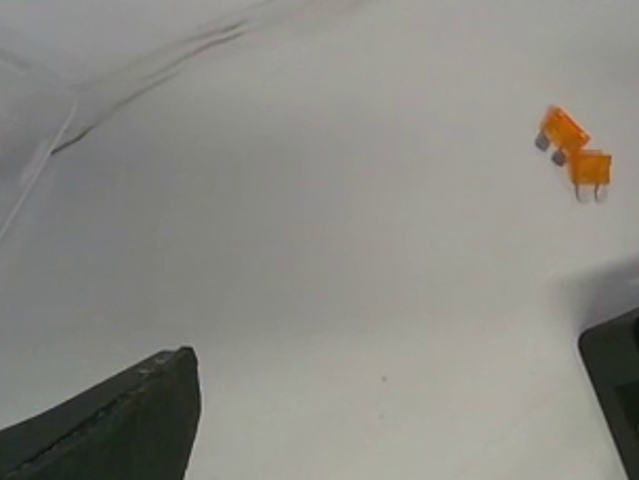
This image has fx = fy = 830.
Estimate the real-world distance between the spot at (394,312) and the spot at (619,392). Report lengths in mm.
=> 87
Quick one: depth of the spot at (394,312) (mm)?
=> 282
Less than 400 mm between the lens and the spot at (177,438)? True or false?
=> true
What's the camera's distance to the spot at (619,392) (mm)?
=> 284
